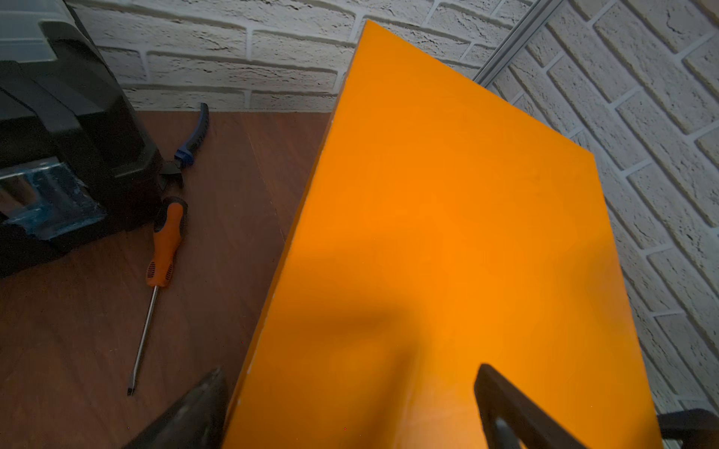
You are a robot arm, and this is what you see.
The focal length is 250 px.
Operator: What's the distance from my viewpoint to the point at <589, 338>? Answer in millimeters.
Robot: 165mm
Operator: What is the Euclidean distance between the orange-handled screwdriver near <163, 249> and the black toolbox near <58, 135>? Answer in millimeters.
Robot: 144mm
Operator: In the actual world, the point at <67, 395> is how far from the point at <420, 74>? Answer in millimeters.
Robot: 392mm
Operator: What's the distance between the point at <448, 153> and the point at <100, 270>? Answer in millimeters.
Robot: 361mm
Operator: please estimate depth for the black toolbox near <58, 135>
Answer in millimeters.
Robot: 162mm
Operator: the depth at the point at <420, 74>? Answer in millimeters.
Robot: 173mm
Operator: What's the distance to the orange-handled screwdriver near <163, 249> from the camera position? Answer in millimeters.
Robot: 281mm
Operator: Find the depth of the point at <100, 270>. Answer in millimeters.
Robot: 270mm
